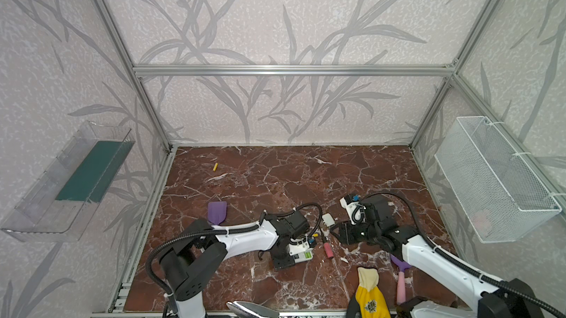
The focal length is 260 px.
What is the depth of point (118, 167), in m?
0.74
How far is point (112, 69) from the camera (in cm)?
88.4
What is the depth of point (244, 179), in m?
1.12
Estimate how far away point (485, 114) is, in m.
0.82
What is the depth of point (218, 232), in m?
0.51
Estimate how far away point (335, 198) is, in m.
1.05
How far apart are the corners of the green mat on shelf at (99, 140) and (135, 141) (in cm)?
11.8
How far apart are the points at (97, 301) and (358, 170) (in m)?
1.08
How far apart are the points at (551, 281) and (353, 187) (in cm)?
61.3
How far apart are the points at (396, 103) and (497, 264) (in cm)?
68.5
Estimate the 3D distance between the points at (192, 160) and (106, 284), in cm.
56.5
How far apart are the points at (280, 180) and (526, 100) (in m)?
0.83
